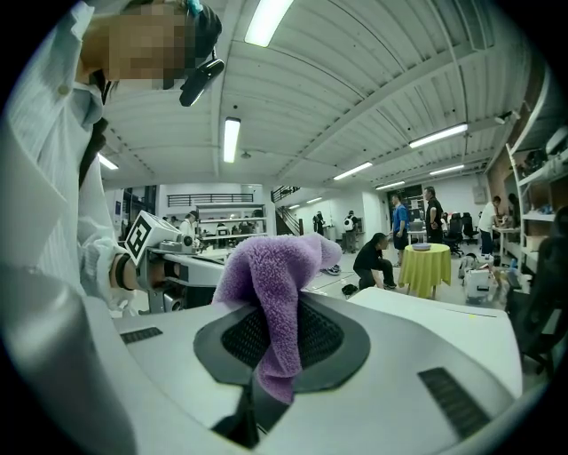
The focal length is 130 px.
How far back from the lens is the spot at pixel (360, 131)?
A: 2.22 meters
B: 3.71 meters

A: 2.22 meters

The crouching person at (371, 258) — depth?
A: 3.54 meters
B: 1.70 meters

B: 1.70 meters

depth from camera for the spot at pixel (180, 126)
A: 0.81 meters
B: 1.60 meters

B: 1.60 meters

Between the spot at pixel (291, 163) and the spot at pixel (248, 133), which is further from where the shot was taken?
A: the spot at pixel (291, 163)
B: the spot at pixel (248, 133)

A: the spot at pixel (291, 163)

Looking at this photo, would you say the spot at pixel (227, 179) is nearer to the camera than the spot at pixel (386, 146)?
A: Yes
B: No

B: No

Say the depth of the spot at pixel (198, 155).
A: 2.62 meters
B: 6.29 meters
C: 9.73 meters
D: 4.06 meters

A: 2.62 meters

Say how far the spot at pixel (198, 155) is from the crouching person at (371, 258).
A: 4.01 meters
B: 2.84 meters

A: 4.01 meters

